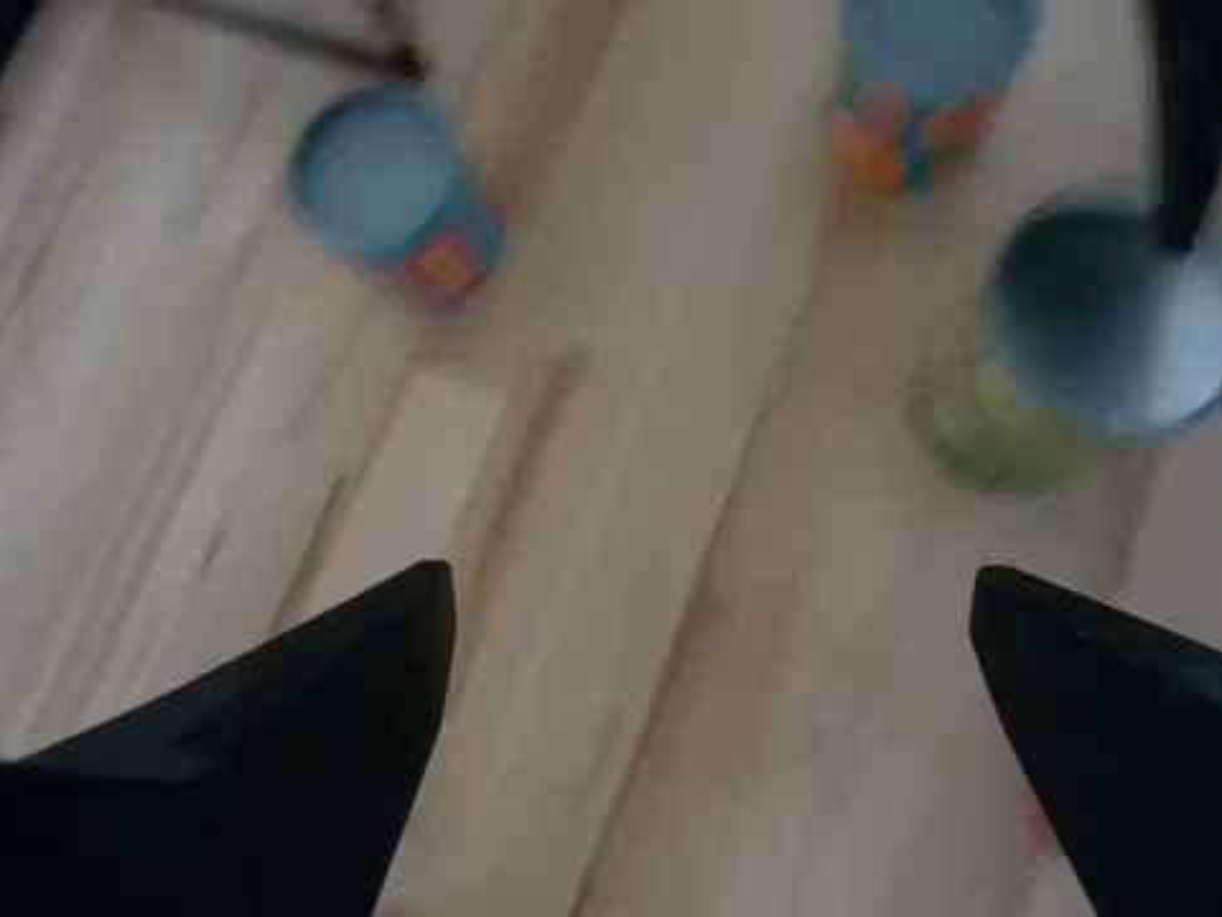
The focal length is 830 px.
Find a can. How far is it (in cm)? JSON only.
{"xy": [385, 194], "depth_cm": 28.9}
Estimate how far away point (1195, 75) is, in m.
0.153
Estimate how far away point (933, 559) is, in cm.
29.6
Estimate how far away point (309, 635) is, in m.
0.081
